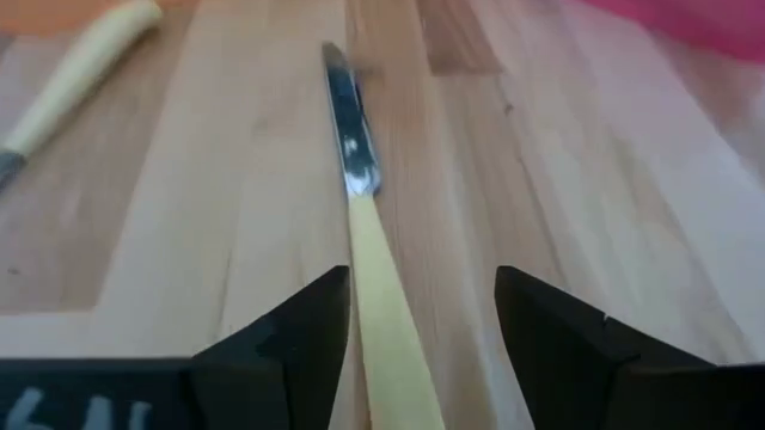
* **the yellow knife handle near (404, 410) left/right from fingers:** 0.5 centimeters to the left
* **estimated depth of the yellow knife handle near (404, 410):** 11.1 centimeters
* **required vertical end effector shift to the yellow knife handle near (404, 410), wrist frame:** 3.6 centimeters down
